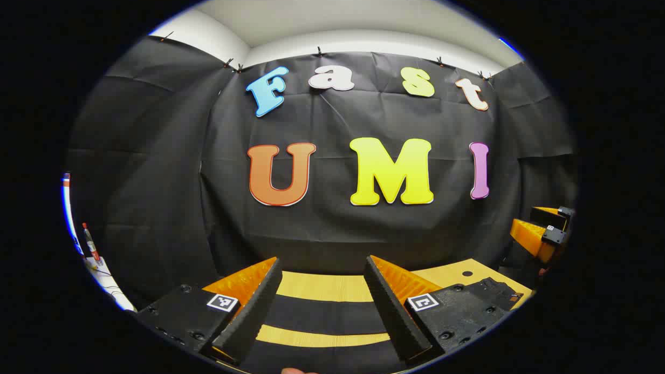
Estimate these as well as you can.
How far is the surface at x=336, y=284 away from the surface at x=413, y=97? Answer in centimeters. Approximately 97.8cm.
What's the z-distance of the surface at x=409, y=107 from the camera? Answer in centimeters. 67.3cm from the camera.
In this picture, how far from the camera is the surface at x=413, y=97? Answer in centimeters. That's 67.4cm.
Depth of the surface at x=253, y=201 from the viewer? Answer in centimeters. Looks like 67.8cm.
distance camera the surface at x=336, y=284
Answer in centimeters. Depth: 51.6cm.
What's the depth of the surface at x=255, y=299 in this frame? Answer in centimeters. Approximately 6.8cm.
